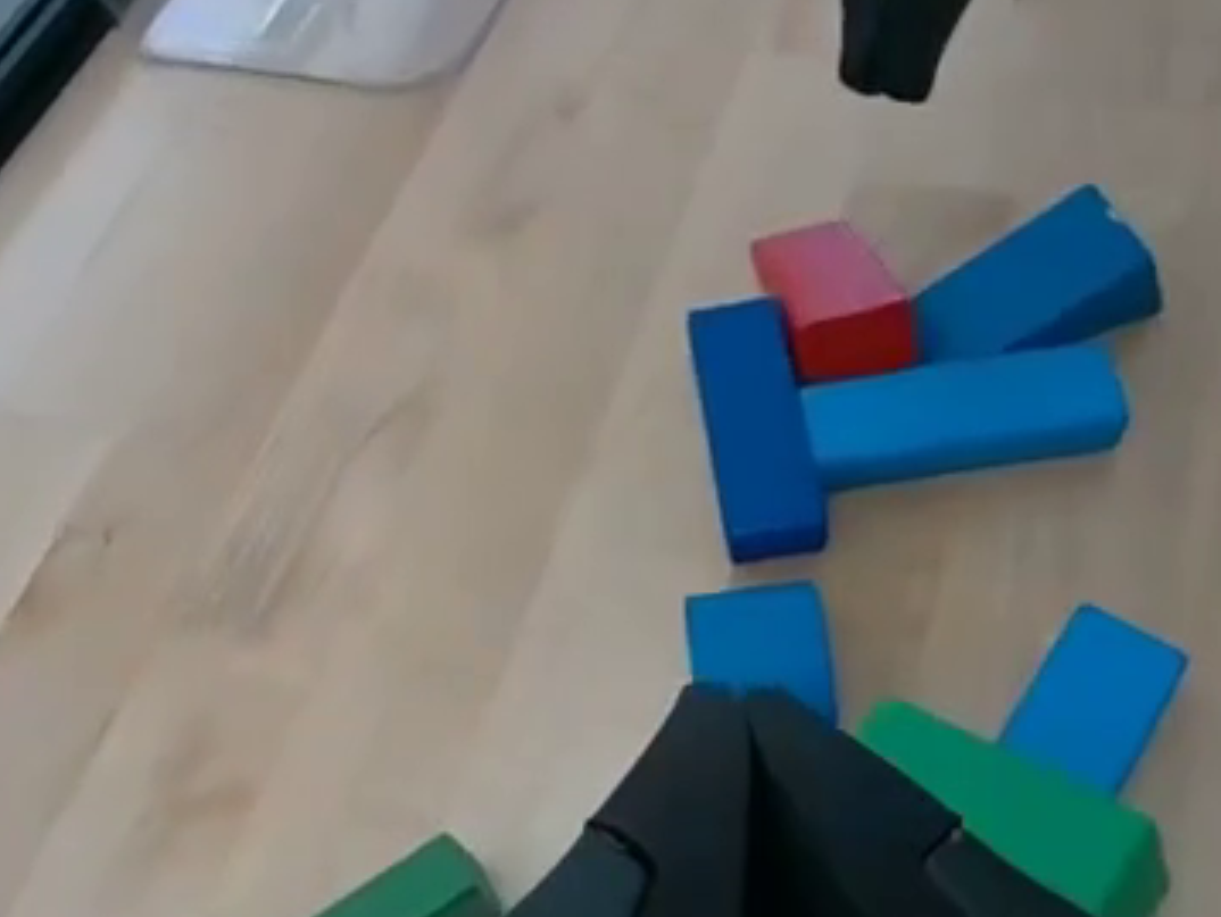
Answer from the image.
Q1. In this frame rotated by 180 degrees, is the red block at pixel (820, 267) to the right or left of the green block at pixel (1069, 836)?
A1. Right

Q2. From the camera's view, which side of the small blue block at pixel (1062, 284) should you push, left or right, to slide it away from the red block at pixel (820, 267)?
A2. Left

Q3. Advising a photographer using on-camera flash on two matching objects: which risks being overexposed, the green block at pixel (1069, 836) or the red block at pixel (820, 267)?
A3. The green block

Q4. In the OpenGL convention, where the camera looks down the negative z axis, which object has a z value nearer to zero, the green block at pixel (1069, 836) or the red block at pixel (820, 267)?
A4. The green block

